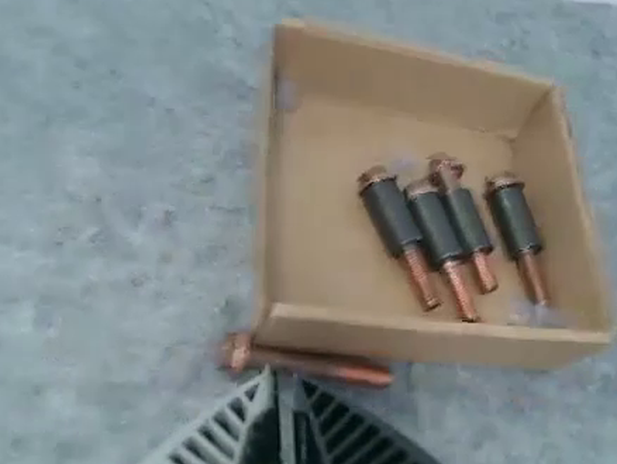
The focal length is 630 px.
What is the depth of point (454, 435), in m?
0.276
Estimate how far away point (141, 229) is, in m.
0.284
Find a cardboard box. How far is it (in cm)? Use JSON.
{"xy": [423, 340], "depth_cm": 26.3}
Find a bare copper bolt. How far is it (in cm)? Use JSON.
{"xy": [309, 364], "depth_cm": 26.4}
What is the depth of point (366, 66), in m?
0.329
